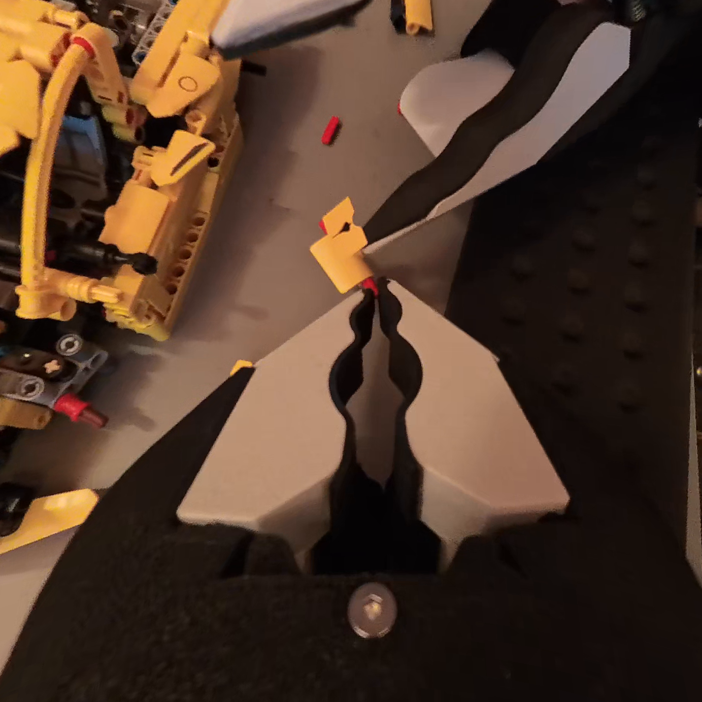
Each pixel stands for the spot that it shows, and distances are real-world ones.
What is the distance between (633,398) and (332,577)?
0.469 ft

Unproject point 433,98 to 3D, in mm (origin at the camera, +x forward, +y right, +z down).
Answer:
(140, 31, -92)

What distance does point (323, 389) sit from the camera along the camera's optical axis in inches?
3.52

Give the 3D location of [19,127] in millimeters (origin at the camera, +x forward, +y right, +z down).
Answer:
(111, -86, -59)

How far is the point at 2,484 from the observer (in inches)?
5.58

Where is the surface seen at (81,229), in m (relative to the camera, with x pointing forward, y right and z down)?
(0.154, -0.096, -0.045)

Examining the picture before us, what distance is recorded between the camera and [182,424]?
0.275 feet

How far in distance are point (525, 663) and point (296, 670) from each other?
0.083 ft

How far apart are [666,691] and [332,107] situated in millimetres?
230

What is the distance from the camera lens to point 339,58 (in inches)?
8.32

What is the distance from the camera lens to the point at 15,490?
0.140 m

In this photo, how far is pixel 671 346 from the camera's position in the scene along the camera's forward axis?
0.152 meters

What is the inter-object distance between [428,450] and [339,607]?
0.031 metres

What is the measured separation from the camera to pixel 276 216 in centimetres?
18.5

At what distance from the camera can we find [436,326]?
0.107 meters

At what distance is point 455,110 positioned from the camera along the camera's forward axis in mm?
132
